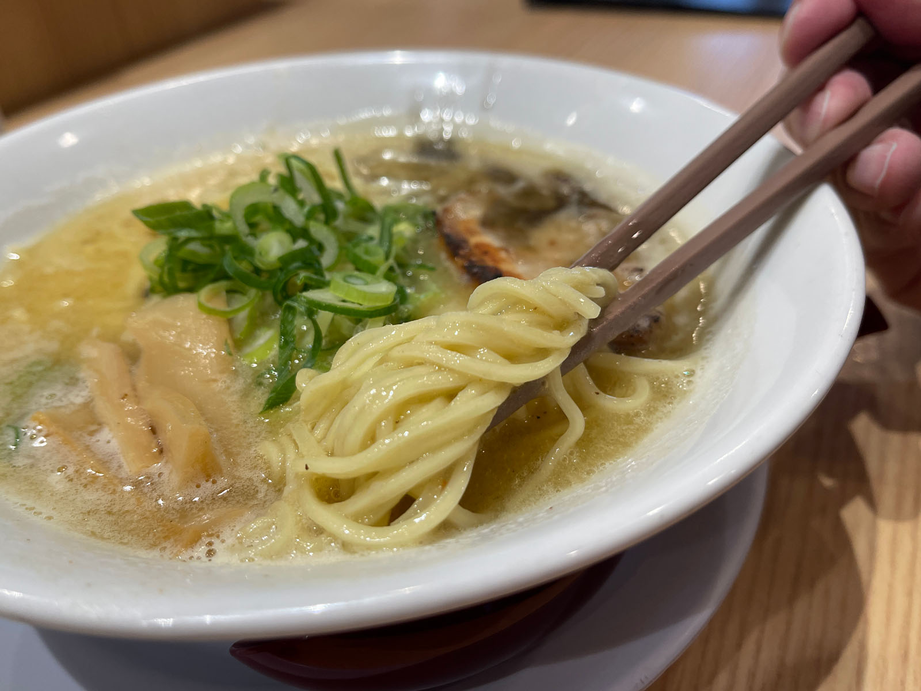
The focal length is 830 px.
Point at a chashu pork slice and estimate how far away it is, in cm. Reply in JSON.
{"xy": [533, 245], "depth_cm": 21.5}
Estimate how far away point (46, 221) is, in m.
0.235
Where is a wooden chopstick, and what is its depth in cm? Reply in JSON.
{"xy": [727, 147], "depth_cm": 18.0}
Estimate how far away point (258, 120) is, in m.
0.275
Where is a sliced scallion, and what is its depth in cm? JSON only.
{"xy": [343, 305], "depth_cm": 17.8}
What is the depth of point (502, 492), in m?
0.152
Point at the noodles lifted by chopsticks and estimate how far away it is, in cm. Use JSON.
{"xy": [423, 411], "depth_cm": 14.4}
